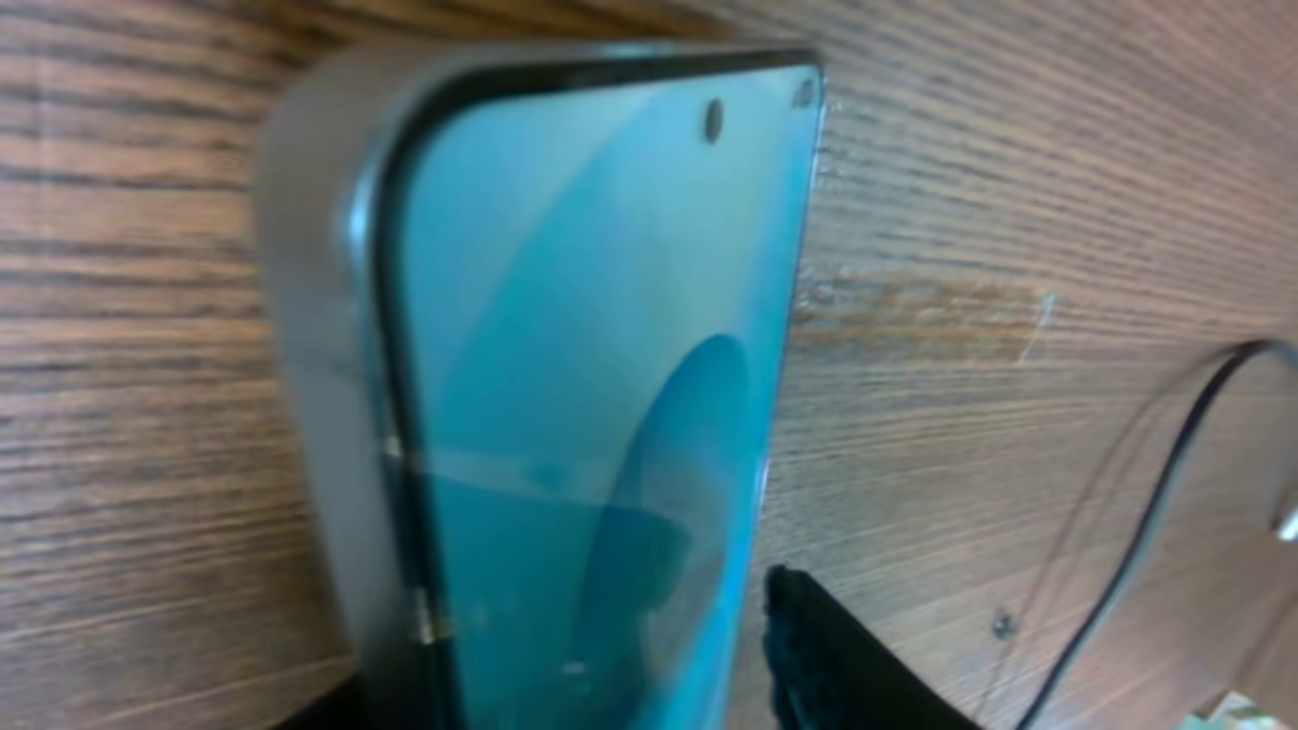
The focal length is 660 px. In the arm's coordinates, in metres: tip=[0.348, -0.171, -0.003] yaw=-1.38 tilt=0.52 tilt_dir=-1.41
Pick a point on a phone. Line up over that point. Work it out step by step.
Phone: at (534, 199)
Going straight down, the gripper lands at: (643, 599)
Error right in the image ≈ -0.014 m
Error up in the image ≈ 0.060 m
Image right, in the arm's axes = (cos(yaw), sin(yaw)) = (cos(-1.38), sin(-1.38)) = (0.190, -0.982)
Image up, in the arm's axes = (-sin(yaw), cos(yaw)) = (0.982, 0.190)
Move = error right · image right + error up · image up = -0.014 · (0.190, -0.982) + 0.060 · (0.982, 0.190) = (0.056, 0.025) m
New position = tip + move = (0.348, -0.171) + (0.056, 0.025) = (0.404, -0.146) m
Distance to move = √(0.056² + 0.025²) = 0.061 m
Already lined up (within 0.02 m)? 0.061 ≥ 0.02, so no
